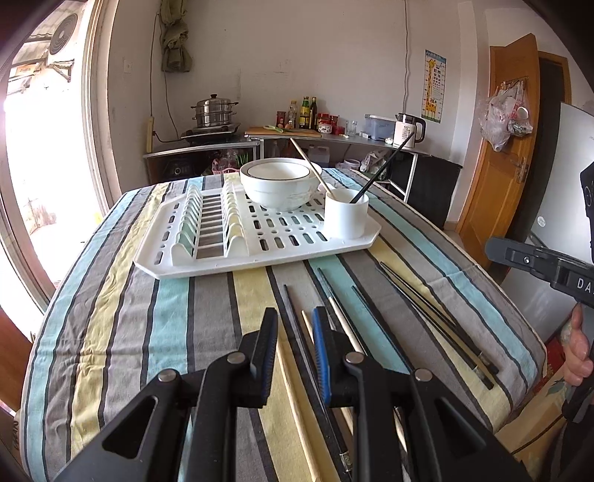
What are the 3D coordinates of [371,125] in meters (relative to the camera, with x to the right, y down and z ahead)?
(0.557, -0.926, 1.370)

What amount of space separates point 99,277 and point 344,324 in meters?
0.358

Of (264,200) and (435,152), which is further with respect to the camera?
(435,152)

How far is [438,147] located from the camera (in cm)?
162.0

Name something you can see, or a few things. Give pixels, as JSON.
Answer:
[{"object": "wooden door", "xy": [498, 148]}]

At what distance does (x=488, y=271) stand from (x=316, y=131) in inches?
63.58

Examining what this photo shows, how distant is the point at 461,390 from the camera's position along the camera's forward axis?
156mm

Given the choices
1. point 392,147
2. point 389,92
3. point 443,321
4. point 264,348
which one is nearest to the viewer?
point 264,348

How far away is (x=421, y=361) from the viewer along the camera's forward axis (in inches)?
7.55

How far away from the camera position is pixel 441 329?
0.725 feet

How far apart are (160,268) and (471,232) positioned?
2203 millimetres

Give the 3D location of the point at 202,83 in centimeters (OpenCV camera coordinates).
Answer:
(-66.2, -125.5, 121.9)

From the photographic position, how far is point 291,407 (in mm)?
158

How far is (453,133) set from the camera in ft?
4.982

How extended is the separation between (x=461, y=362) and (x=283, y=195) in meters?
0.353

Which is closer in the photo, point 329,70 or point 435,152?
point 329,70

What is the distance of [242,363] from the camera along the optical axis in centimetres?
7.4

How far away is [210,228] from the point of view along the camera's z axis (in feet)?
1.193
